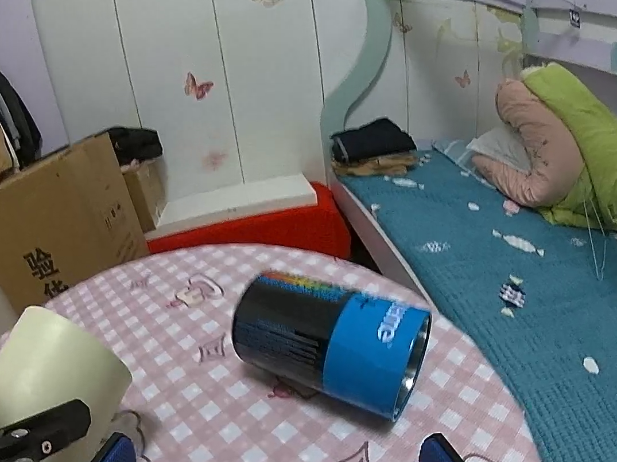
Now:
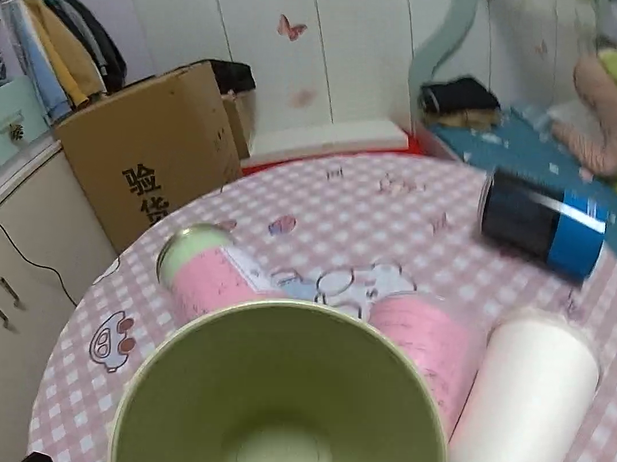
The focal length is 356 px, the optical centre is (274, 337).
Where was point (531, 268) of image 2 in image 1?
[309, 411]
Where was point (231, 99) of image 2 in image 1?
[134, 170]
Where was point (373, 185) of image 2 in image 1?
[167, 297]
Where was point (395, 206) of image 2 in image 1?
[174, 326]
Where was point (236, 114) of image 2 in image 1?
[138, 186]
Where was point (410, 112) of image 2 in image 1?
[324, 163]
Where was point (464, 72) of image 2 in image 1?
[378, 114]
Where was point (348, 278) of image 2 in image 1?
hidden
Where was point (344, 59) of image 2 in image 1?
[252, 115]
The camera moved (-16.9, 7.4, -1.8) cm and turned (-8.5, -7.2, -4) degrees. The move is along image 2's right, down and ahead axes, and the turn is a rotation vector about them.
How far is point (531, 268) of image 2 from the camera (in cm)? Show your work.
Match in image 1: (309, 411)
Lens distortion: too large to triangulate
Depth ≈ 23.9 cm
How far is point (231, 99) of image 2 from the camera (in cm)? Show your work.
Match in image 1: (134, 170)
Lens distortion: too large to triangulate
Depth ≈ 107.9 cm
